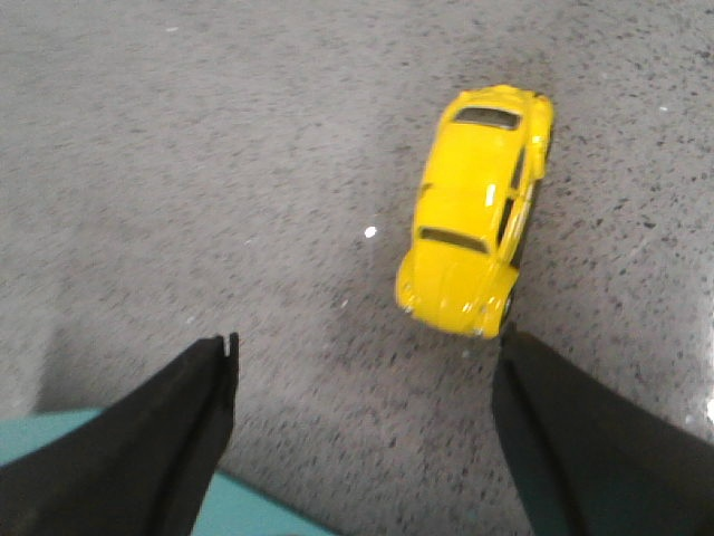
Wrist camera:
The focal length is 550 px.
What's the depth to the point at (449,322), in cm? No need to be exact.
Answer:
22 cm
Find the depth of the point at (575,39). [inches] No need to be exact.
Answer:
9 in
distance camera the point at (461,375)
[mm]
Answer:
241 mm
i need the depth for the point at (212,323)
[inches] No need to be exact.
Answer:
12 in
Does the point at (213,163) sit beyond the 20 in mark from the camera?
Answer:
nope
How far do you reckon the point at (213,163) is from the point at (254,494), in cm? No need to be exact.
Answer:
18 cm
